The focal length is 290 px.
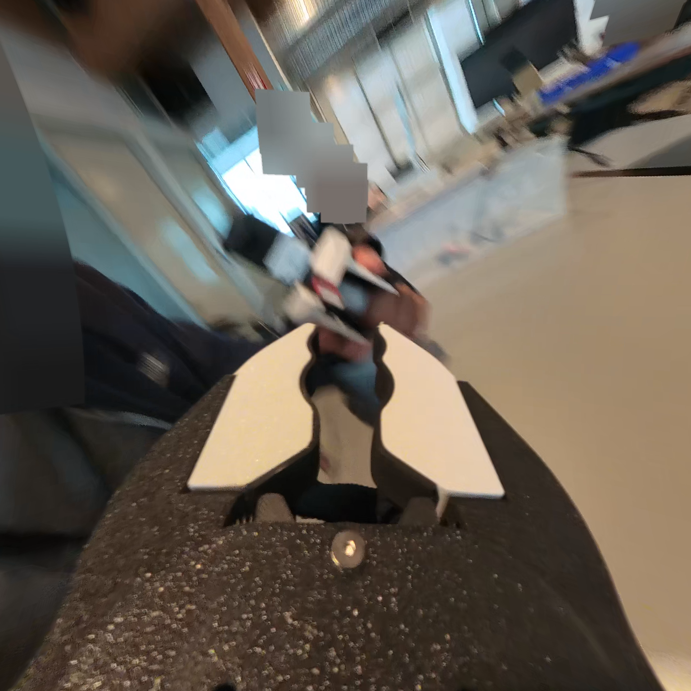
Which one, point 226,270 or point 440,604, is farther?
point 226,270

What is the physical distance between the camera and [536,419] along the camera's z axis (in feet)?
0.619

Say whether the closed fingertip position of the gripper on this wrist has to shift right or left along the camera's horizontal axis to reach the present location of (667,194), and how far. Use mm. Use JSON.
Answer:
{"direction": "right", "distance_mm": 355}

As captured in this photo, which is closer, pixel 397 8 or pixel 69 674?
pixel 69 674

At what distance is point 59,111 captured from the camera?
206.0 centimetres

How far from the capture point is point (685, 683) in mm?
93

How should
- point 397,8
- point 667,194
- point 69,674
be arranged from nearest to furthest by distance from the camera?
point 69,674, point 667,194, point 397,8

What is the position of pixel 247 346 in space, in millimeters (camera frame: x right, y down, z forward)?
(-151, 1, 446)

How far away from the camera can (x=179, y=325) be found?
40.1 centimetres

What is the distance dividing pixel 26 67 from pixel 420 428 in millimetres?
3458

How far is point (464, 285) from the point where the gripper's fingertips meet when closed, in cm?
30.0

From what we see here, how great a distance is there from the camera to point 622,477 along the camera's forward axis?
0.143 meters

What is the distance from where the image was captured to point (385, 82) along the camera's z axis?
15.576 ft

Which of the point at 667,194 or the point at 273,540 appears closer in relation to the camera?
the point at 273,540

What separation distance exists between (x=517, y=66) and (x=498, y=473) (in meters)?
4.077

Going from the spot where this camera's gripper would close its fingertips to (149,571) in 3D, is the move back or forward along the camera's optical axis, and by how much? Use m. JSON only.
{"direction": "back", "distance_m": 0.095}

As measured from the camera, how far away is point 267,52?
3395 mm

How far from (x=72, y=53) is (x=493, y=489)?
4.100 metres

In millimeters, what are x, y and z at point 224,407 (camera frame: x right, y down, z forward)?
(-34, 17, 82)

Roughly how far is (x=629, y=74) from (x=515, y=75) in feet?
4.684

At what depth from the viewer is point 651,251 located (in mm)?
260

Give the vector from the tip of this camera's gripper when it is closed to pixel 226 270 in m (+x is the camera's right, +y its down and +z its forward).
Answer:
(-1.337, -0.831, 3.112)

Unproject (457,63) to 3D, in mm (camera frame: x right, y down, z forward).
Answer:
(1813, -4570, 4704)

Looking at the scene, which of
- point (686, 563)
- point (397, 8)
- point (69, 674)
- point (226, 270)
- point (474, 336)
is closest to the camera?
point (69, 674)

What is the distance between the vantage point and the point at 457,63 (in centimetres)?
470.4

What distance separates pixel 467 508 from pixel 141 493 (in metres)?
0.069

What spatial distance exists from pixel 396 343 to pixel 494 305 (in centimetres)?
25.2
